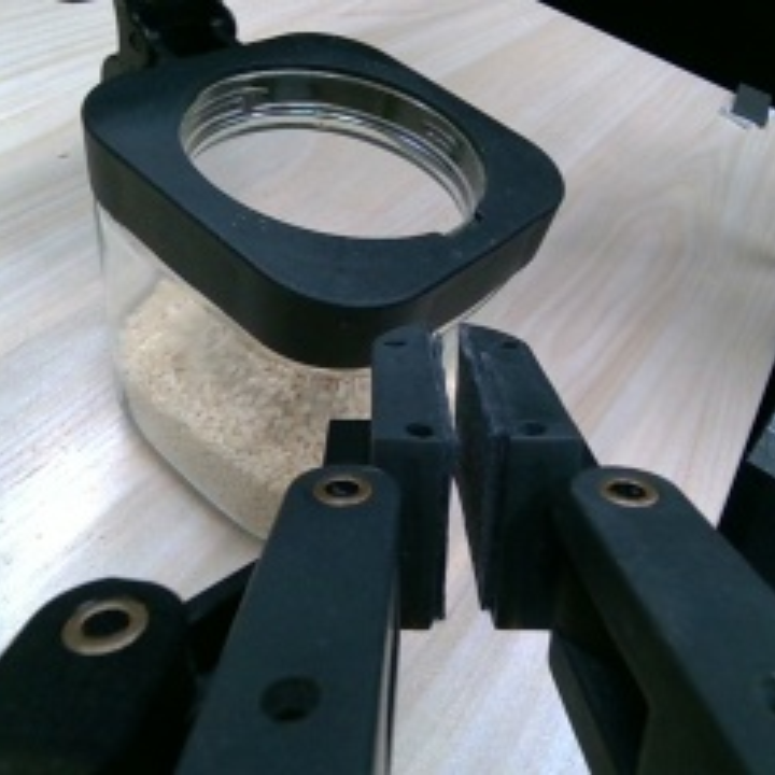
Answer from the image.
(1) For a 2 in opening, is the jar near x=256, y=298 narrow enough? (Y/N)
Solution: N
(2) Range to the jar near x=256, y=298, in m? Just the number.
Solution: 0.106
